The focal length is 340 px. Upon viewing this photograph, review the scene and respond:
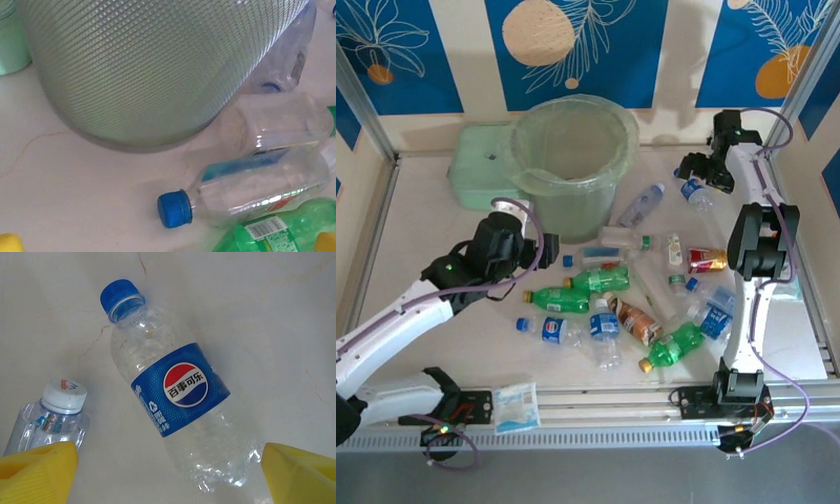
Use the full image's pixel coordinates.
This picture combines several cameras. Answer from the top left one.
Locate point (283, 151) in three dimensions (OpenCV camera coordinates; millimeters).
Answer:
(111, 25, 326)

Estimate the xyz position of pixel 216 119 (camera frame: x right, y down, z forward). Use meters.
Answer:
(0.055, -0.007, 0.383)

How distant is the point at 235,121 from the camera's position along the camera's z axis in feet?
1.139

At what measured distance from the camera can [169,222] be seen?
28.5 centimetres

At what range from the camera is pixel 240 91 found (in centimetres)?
39.1

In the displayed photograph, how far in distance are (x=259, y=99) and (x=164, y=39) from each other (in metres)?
0.161

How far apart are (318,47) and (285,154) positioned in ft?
0.753

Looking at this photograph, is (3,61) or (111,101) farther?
(3,61)

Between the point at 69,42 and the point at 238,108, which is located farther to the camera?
the point at 238,108

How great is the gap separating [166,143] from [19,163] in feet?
0.474

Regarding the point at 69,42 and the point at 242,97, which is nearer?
the point at 69,42

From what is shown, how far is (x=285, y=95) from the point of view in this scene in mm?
350

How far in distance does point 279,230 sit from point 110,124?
0.170 metres

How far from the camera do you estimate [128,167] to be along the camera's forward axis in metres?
0.336

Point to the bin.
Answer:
[170, 49]

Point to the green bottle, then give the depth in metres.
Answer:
[281,246], 0.269 metres

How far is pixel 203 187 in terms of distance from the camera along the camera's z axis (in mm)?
295

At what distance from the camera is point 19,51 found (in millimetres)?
332

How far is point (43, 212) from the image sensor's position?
0.300 meters
